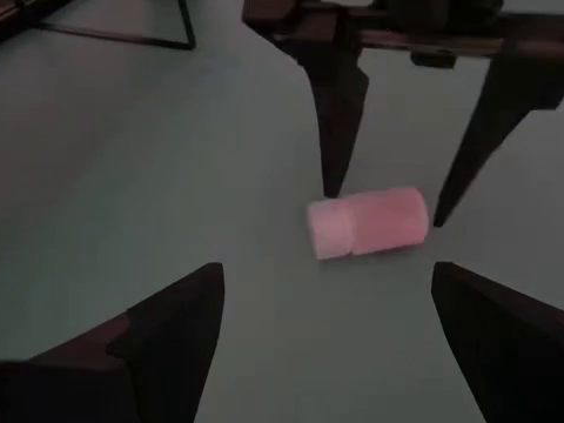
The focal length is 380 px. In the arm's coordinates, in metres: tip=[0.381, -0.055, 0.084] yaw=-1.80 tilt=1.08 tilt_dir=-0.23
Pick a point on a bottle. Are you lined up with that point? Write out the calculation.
Bottle: pixel (371, 221)
Spot straight below the gripper: (317, 383)
Error right in the image: about 0.029 m
Error up in the image: about 0.073 m
Image right, in the arm's axes = (cos(yaw), sin(yaw)) = (cos(-1.80), sin(-1.80)) = (-0.227, -0.974)
Image up, in the arm's axes = (-sin(yaw), cos(yaw)) = (0.974, -0.227)
Move = error right * image right + error up * image up = 0.029 * (-0.227, -0.974) + 0.073 * (0.974, -0.227) = (0.065, -0.045) m
Target = tip + move = (0.381, -0.055) + (0.065, -0.045) = (0.446, -0.100) m
Distance to move = sqrt(0.065^2 + (-0.045)^2) = 0.079 m
Lined up (within 0.02 m)? 0.079 >= 0.02, so no
